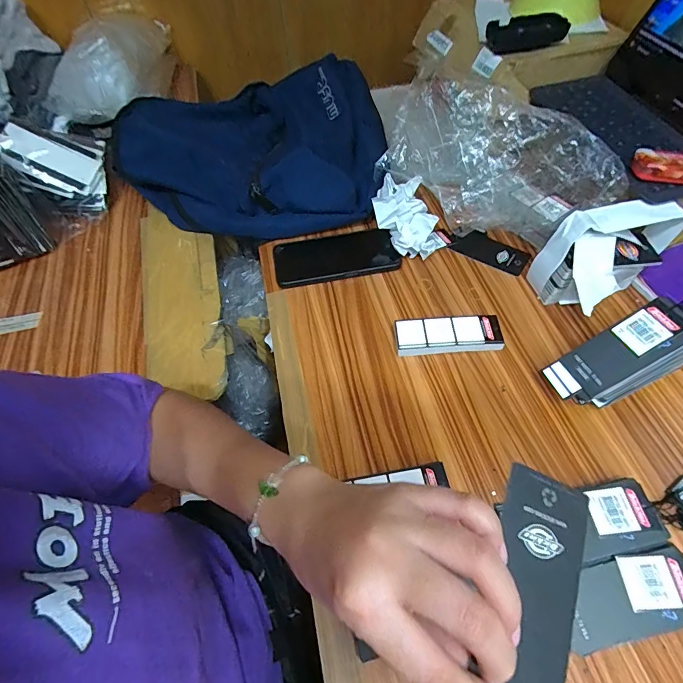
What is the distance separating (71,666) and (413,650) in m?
0.164

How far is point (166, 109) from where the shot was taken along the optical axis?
65.7 centimetres

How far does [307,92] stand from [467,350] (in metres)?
0.508

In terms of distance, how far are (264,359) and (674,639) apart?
519mm

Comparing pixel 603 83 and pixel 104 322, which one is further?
pixel 603 83

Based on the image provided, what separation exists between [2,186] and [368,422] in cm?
56.0

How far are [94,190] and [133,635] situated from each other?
0.614 metres

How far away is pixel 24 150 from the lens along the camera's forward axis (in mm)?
565

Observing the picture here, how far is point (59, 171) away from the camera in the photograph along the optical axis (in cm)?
58.3

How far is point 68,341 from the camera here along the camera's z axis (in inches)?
19.19

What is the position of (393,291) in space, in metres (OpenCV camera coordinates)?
(0.070, -0.067, 0.516)

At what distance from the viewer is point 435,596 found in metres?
0.147

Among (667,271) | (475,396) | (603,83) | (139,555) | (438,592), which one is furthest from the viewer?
(603,83)

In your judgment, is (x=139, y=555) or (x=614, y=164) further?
(x=614, y=164)

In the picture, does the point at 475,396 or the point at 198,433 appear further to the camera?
the point at 475,396

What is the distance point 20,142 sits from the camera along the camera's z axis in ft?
1.858

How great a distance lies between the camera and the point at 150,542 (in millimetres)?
250

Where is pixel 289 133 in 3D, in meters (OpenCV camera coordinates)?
(-0.086, -0.345, 0.643)

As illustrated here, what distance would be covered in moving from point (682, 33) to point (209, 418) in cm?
71.7

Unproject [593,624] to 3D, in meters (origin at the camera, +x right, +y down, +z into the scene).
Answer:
(0.196, 0.220, 0.301)

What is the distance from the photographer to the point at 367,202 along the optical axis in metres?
0.557

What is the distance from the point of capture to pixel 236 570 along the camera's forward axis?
0.379 meters

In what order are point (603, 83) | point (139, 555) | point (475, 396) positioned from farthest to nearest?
point (603, 83) → point (475, 396) → point (139, 555)
